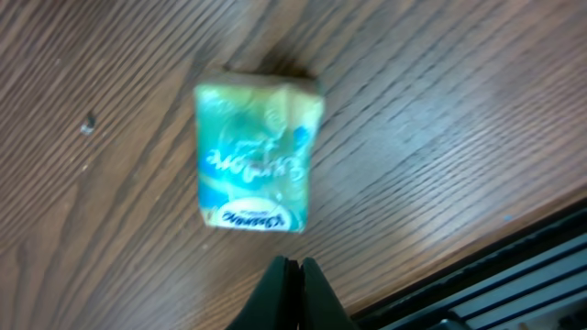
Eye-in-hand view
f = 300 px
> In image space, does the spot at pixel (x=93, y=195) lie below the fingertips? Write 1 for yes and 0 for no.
0.
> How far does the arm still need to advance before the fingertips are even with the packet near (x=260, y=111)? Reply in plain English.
4.2 centimetres along the approach axis.
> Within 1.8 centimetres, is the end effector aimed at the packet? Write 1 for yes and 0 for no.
0
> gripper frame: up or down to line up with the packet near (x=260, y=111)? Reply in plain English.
Go up.
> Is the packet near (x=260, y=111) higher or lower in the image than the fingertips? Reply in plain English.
In the image, the packet near (x=260, y=111) appears higher than the fingertips.
